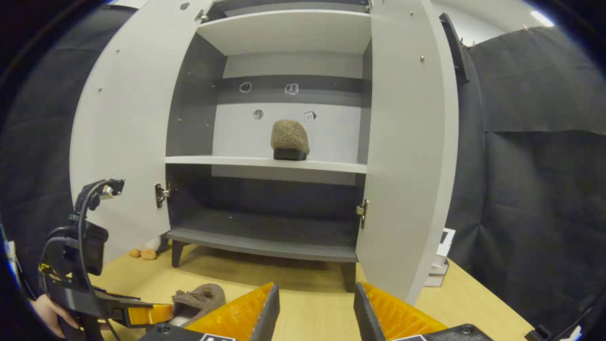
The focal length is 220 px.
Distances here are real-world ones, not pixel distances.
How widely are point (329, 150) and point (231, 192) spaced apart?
1.175 feet

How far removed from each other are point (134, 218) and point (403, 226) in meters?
0.479

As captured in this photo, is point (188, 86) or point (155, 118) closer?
point (155, 118)

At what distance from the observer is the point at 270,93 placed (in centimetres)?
67.0

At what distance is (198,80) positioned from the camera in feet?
1.765

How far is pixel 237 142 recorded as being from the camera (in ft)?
2.279

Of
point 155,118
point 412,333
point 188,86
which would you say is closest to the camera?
point 412,333

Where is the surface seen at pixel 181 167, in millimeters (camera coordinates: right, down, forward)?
(-327, -21, 519)

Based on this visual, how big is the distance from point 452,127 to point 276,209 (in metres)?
0.619

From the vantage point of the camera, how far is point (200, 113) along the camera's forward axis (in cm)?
59.0

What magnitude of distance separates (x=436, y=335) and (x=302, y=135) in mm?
386

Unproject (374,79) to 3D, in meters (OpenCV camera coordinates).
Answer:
(0.132, -0.205, 0.369)

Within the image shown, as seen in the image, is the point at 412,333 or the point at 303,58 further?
the point at 303,58

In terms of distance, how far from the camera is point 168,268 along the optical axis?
17.60 inches

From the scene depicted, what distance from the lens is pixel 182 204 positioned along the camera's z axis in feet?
1.714

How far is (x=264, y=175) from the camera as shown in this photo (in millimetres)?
688

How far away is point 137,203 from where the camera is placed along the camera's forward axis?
0.347 meters

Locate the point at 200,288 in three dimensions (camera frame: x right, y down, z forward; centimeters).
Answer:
(-19.4, 23.2, 30.3)

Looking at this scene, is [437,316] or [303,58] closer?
[437,316]

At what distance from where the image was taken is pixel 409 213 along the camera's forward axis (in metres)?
0.196

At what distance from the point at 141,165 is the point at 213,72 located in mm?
439

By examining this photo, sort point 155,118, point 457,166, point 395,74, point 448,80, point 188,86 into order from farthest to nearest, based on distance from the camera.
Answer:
point 457,166 → point 188,86 → point 155,118 → point 395,74 → point 448,80

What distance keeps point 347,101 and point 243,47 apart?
1.390ft
